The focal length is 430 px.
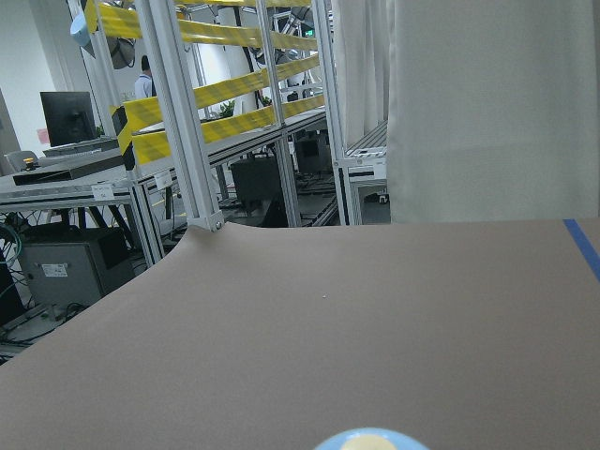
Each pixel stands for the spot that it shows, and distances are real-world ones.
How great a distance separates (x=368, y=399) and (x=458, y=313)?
4.18 inches

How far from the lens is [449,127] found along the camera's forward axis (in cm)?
96.3

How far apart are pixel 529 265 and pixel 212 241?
0.350 meters

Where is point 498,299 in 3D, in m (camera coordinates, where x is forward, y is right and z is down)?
(0.316, 0.144, 0.053)

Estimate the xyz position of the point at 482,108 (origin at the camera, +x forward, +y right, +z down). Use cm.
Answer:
(92.9, 38.9, -25.3)

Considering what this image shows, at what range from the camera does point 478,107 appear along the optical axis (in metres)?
0.930

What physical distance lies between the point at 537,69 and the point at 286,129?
1578mm

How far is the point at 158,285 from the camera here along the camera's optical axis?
17.49 inches

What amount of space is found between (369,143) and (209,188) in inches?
31.98

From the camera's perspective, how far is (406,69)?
3.124 feet

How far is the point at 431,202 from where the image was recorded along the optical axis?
102.1cm

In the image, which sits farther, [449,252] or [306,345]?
[449,252]

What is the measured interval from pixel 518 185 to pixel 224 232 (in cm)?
69.7

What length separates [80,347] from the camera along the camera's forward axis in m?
0.350

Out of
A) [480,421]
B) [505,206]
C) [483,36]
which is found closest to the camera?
[480,421]

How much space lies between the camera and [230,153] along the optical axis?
1824 millimetres

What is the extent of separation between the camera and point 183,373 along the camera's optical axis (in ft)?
0.963

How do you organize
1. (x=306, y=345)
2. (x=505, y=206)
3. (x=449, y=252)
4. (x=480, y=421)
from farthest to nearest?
(x=505, y=206) > (x=449, y=252) > (x=306, y=345) > (x=480, y=421)

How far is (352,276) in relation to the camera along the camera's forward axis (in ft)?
1.293

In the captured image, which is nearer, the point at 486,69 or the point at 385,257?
the point at 385,257

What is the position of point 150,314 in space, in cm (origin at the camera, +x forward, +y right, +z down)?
(38.7, -13.3, 7.8)

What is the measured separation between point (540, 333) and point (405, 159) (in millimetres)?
781

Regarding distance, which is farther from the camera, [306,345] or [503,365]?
[306,345]
